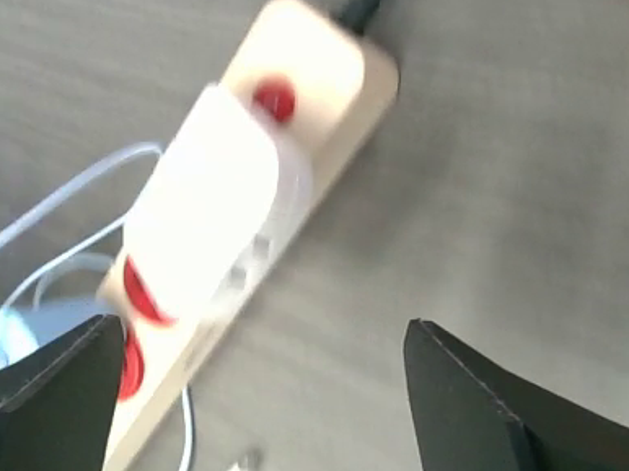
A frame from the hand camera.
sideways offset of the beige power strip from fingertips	Right by 2 cm.
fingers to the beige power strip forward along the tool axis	8 cm.
